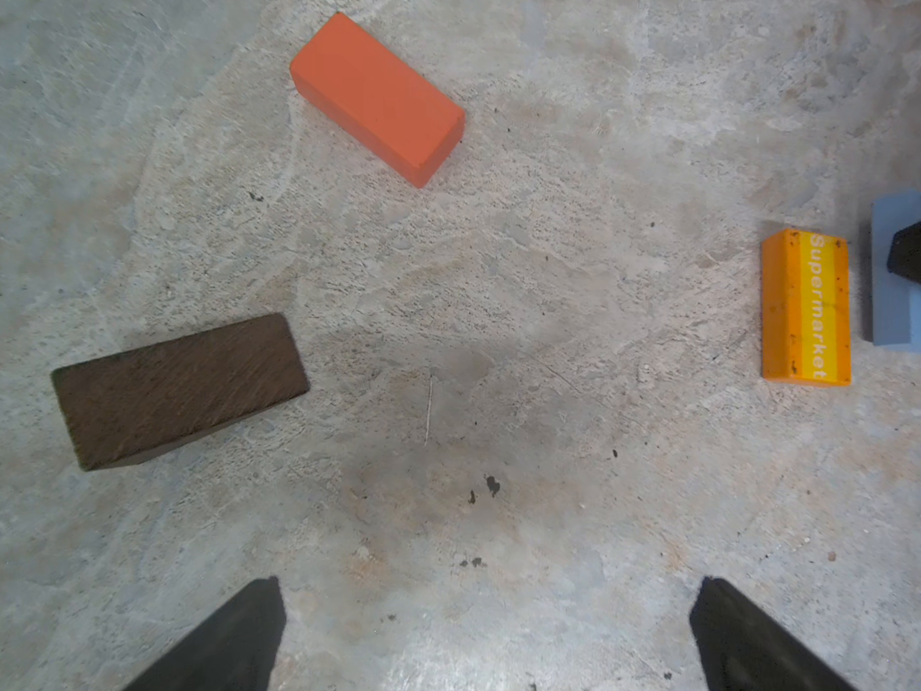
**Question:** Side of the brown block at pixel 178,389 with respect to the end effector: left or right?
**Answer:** left

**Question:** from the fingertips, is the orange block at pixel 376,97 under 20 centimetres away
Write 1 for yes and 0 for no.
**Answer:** 1

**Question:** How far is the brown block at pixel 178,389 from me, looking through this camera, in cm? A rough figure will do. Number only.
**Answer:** 14

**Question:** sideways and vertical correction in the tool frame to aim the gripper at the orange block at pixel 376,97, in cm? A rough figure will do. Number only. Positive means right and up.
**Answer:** -4, 9

